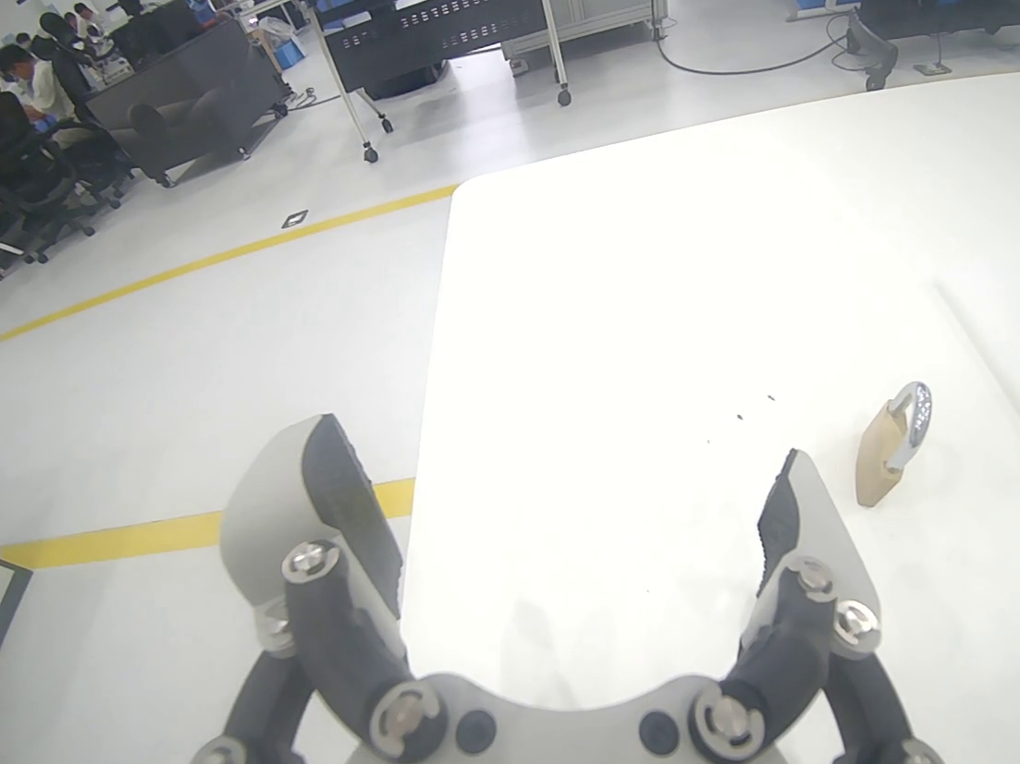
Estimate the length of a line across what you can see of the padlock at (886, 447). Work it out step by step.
Physical size ≈ 6.5 cm
Endpoints: (856, 498), (925, 384)
Size in pixels = √((925 − 856)² + (498 − 384)²) = 133 px
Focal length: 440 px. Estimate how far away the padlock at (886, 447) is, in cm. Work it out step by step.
Depth = focal length × physical size / size in pixels = 440 × 6.5 / 133 = 21.5 cm
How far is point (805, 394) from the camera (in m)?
0.260
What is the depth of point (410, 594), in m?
0.244
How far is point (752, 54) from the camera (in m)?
2.164
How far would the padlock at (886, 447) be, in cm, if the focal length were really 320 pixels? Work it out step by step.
Depth = focal length × physical size / size in pixels = 320 × 6.5 / 133 = 15.6 cm
